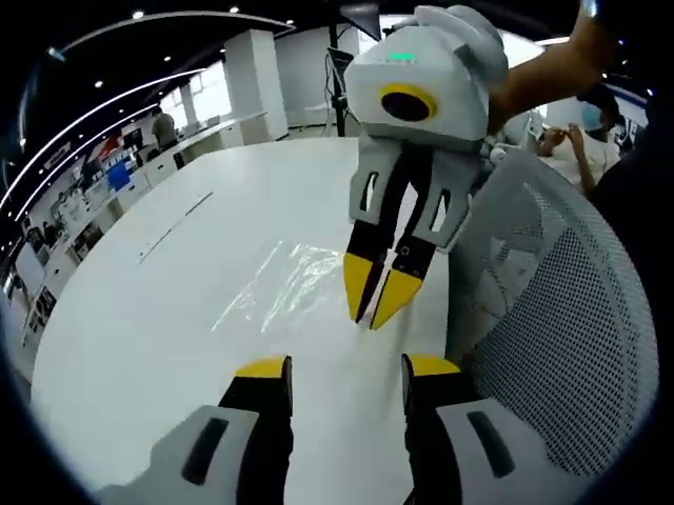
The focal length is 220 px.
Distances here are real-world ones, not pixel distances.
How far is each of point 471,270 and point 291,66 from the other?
515.0 centimetres

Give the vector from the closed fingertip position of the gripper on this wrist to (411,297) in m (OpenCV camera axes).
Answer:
(0.044, -0.024, 0.007)

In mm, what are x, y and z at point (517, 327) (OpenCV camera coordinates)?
(154, 65, 145)

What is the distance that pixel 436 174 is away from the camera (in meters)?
0.12

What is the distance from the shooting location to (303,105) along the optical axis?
3922 millimetres

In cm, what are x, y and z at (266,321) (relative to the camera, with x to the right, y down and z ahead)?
(-8.7, 7.7, 23.6)

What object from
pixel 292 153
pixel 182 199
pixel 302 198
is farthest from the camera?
pixel 292 153

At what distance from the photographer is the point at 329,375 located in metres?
0.19

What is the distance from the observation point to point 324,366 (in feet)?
0.64

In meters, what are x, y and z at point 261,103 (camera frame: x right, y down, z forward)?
(-1.461, -2.689, 3.140)

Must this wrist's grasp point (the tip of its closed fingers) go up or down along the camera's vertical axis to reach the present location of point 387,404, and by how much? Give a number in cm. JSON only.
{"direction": "down", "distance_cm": 8.1}

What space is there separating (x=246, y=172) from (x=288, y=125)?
4567 millimetres

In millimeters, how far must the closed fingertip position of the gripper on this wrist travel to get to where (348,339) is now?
96

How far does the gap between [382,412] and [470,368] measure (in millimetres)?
94

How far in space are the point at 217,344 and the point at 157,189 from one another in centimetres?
96.6

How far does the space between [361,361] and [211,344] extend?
0.572ft

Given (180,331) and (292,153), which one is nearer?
(180,331)

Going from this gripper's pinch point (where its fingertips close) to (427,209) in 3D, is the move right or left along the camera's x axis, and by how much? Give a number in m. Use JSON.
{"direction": "right", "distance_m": 0.052}

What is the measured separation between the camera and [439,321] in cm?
21.4

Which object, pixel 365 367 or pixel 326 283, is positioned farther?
pixel 326 283

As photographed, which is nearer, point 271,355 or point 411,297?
point 411,297

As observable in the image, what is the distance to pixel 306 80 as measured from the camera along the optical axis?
3.52 metres

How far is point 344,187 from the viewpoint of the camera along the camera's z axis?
44.8 cm

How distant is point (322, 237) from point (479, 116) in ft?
0.92

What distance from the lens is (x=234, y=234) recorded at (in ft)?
1.21

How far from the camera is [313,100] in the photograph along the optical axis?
380.7 centimetres

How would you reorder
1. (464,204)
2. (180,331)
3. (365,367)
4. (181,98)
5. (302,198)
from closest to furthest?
(464,204) < (365,367) < (180,331) < (302,198) < (181,98)
